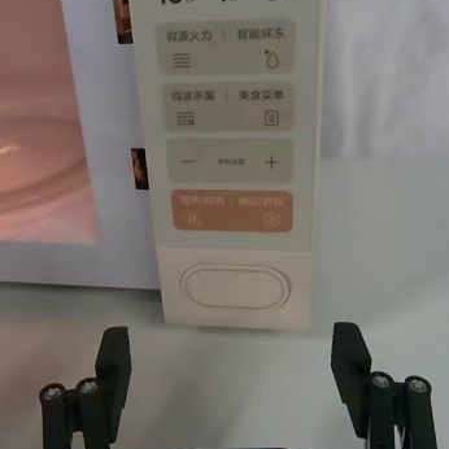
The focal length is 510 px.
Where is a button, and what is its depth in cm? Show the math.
Pixel: (234, 287)
Edges: (180, 285), (289, 288)
Apparent size = √((289 - 180)² + (288 - 285)²) = 109 px
Physical size ≈ 5.7 cm
Depth = focal length × physical size / apparent size = 510 × 5.7 / 109 = 26.7 cm
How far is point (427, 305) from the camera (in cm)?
30.7
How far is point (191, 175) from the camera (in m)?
0.242
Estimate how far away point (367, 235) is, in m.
0.377
